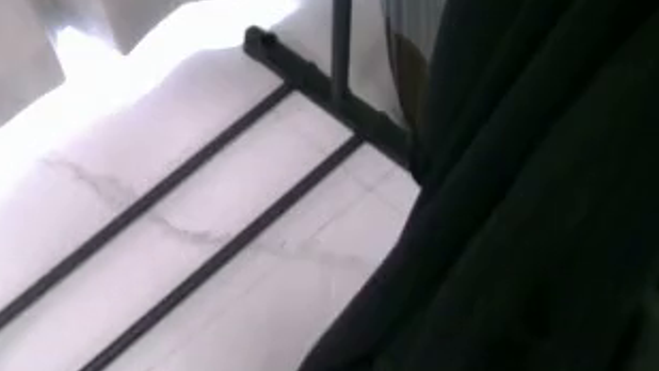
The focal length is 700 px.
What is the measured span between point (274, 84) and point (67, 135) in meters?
0.326

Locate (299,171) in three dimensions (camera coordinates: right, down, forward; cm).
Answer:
(-4.6, -1.8, 99.4)

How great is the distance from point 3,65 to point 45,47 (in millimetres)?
71

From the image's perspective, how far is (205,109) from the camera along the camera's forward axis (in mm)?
1046

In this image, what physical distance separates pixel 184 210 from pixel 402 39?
36.2 centimetres

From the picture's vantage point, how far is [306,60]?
1092 millimetres

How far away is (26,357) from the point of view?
32.31 inches

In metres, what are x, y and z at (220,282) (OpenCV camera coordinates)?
(-0.143, 0.127, 0.893)

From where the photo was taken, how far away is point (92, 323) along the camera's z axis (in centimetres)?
85.2

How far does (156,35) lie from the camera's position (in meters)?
1.117

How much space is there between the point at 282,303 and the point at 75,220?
1.033 feet

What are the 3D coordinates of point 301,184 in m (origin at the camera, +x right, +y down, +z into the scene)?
(-0.042, 0.000, 0.981)

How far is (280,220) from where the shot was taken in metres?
0.950

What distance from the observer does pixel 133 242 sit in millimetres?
918

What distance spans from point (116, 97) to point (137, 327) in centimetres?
38.5

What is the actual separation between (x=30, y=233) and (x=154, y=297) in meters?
0.209

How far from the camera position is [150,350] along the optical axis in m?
0.834

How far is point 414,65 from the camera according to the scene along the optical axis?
915 millimetres
